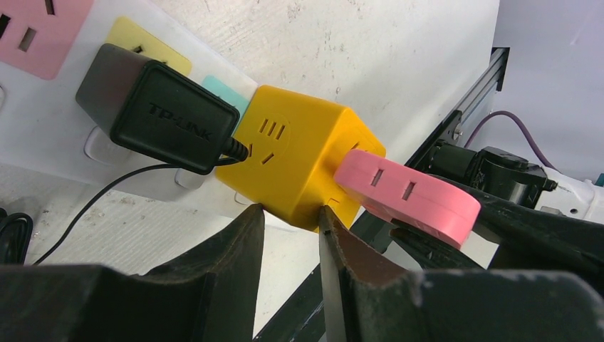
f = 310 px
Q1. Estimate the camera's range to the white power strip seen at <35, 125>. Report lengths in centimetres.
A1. 11.5 cm

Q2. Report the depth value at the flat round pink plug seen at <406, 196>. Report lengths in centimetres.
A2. 11.0 cm

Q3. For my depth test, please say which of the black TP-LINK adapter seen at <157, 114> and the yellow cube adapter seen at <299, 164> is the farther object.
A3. the yellow cube adapter

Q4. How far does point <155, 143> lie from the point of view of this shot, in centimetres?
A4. 9.5 cm

